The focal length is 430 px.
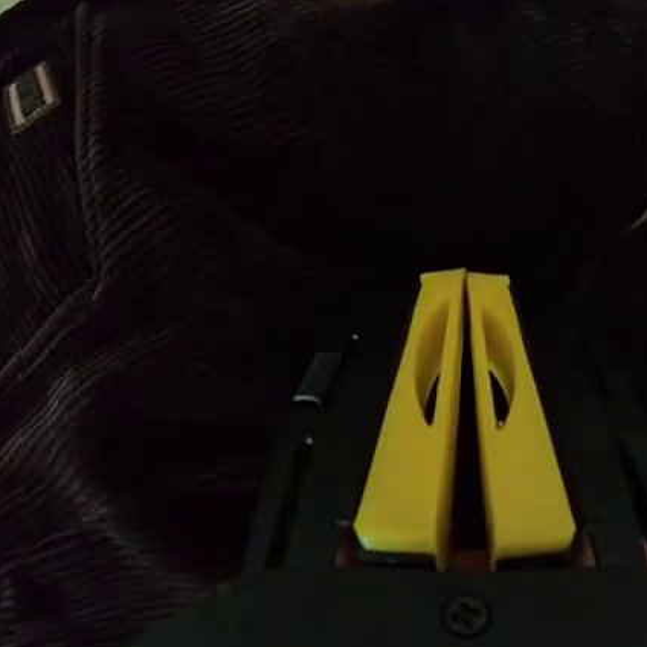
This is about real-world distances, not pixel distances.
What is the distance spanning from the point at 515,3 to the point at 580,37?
0.052m

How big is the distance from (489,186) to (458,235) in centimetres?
3.4

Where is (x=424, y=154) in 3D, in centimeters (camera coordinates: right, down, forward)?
(5.1, -9.1, 21.5)

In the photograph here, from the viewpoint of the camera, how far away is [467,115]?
215mm

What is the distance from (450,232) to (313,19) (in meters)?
0.147

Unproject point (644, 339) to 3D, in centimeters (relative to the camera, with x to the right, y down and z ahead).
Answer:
(19.1, 1.3, 20.8)

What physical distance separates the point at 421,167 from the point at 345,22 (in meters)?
0.098

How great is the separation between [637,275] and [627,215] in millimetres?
40

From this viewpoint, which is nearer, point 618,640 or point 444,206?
point 618,640

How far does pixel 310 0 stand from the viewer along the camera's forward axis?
0.212 meters

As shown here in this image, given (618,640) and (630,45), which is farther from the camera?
(630,45)

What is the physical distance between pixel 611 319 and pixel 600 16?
224 millimetres

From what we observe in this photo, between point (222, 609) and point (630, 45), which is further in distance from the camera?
point (630, 45)

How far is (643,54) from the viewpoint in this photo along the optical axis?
0.695 ft

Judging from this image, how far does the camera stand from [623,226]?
8.48 inches

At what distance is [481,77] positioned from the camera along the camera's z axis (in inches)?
8.40

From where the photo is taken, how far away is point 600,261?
0.701 ft

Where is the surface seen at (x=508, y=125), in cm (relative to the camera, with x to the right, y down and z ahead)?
(10.2, -11.6, 21.5)

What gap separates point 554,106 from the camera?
8.41 inches

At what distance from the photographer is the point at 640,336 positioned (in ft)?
0.684

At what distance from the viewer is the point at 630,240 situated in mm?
213
